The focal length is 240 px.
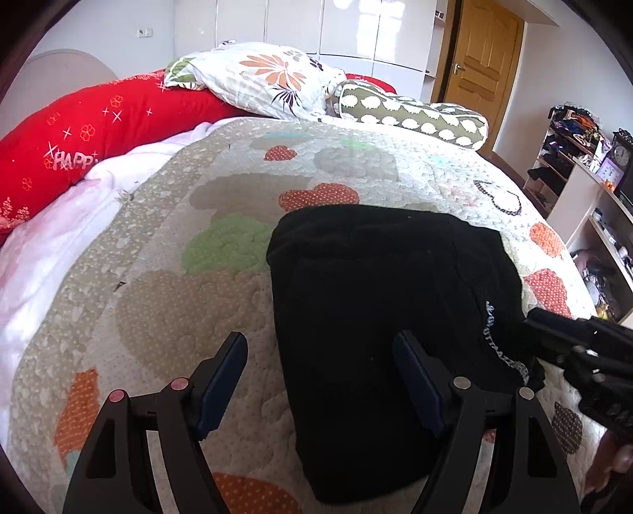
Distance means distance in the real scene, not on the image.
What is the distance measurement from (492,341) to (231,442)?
16.9 cm

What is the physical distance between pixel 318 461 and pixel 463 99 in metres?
2.86

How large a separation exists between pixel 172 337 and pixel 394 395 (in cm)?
15.0

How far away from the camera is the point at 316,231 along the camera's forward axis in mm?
169

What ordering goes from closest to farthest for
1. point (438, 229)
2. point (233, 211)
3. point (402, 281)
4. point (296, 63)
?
point (402, 281) → point (438, 229) → point (233, 211) → point (296, 63)

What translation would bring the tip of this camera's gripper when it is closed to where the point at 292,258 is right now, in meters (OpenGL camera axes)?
(-0.018, 0.041, -0.022)

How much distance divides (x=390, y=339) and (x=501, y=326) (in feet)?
0.27

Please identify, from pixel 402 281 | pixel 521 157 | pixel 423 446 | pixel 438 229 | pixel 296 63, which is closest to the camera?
pixel 423 446

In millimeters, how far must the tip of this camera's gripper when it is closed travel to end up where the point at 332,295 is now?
21

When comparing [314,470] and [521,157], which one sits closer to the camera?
[314,470]

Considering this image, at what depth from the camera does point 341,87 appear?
0.47 metres

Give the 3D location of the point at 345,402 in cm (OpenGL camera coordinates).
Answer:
(1.0, -5.8, -9.6)

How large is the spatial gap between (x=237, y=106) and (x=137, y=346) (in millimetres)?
543

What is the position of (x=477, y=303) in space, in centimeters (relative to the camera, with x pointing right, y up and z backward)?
(9.9, -2.2, -13.6)

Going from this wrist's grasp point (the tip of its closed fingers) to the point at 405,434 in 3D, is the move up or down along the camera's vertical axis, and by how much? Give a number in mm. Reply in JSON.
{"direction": "down", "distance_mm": 37}

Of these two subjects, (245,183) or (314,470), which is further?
(245,183)

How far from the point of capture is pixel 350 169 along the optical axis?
1.059 feet

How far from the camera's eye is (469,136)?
0.48m

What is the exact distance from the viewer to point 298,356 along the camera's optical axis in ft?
0.36

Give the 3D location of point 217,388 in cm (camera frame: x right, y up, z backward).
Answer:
(-3.7, -4.2, -7.4)

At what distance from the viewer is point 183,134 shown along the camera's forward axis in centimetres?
44.3

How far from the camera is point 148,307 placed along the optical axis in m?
0.16

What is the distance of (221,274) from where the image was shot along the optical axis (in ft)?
0.63

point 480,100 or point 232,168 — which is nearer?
point 232,168

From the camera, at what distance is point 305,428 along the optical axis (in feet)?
0.30

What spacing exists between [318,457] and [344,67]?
202.9cm

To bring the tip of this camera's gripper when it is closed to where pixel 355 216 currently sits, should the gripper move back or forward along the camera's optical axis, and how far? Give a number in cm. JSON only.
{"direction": "forward", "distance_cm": 4.9}
